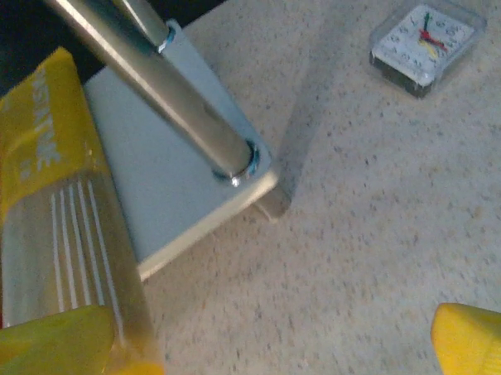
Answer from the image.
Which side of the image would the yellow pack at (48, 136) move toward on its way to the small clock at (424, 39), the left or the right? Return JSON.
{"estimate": "right"}
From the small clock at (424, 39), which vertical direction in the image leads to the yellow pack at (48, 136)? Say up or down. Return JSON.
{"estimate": "down"}
